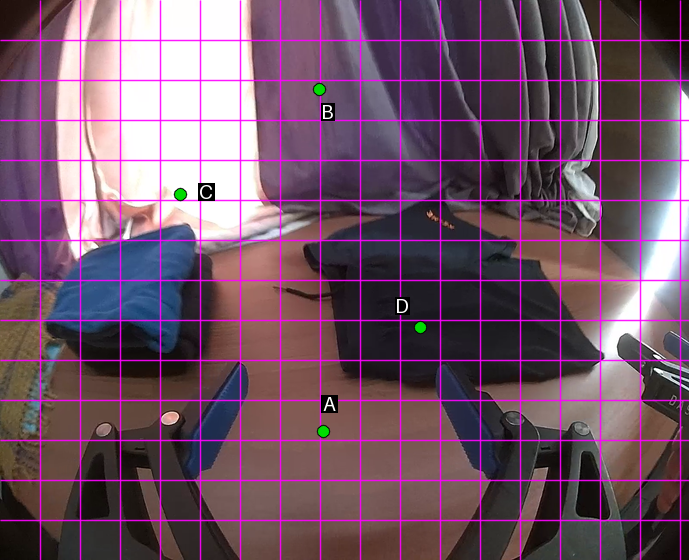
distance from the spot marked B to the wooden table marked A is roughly 45.1 centimeters
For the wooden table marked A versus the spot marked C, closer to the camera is the wooden table marked A.
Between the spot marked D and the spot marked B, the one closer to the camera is the spot marked D.
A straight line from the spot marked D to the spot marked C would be 47.4 centimeters long.
